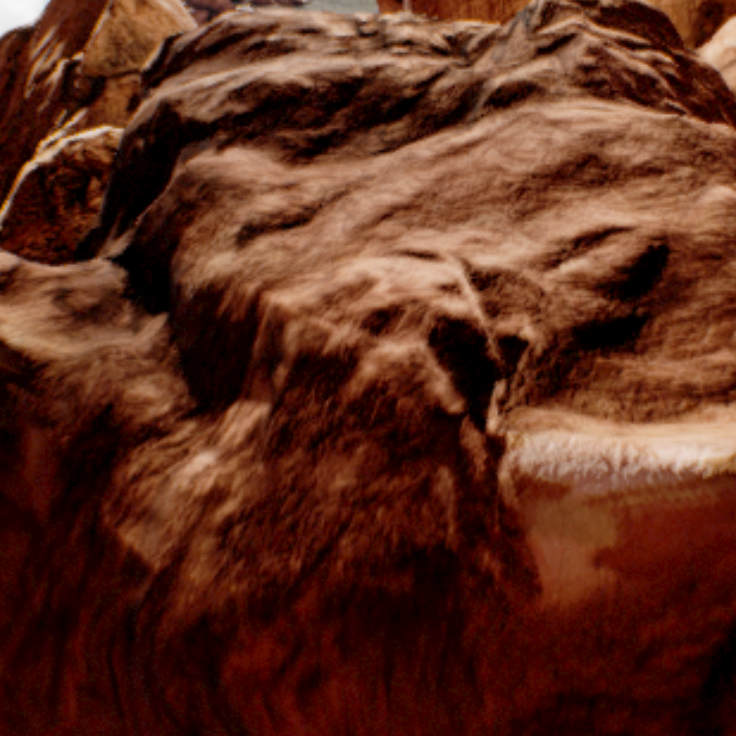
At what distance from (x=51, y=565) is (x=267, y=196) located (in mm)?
4698

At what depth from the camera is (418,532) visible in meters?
5.83

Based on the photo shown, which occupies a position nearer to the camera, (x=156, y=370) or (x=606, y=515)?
(x=606, y=515)

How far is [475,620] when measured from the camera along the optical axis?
18.0ft

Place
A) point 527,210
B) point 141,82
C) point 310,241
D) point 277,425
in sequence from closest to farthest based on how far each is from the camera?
point 277,425 → point 527,210 → point 310,241 → point 141,82

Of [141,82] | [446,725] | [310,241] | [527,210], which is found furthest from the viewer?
[141,82]

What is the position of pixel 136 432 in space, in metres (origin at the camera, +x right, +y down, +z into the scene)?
(-2.31, 0.60, 8.64)

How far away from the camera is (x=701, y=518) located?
4.82 m

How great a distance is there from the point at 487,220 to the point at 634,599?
159 inches

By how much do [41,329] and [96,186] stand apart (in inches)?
539

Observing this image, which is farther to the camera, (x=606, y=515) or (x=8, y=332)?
(x=8, y=332)

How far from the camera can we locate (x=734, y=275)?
650cm

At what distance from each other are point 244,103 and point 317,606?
8108mm

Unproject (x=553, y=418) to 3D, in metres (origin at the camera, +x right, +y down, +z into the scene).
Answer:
(1.40, 0.36, 5.62)

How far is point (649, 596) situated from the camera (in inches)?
197

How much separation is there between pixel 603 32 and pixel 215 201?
8026 millimetres

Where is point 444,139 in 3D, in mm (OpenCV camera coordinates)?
(1093, -3259, 10455)

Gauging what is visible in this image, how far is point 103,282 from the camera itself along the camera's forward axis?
1140 cm

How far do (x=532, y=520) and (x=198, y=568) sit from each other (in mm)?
3136

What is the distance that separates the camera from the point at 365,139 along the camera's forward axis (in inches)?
439

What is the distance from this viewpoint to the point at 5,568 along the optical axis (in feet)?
31.6

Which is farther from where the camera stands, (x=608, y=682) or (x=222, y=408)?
(x=222, y=408)

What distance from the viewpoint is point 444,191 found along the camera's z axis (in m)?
8.35
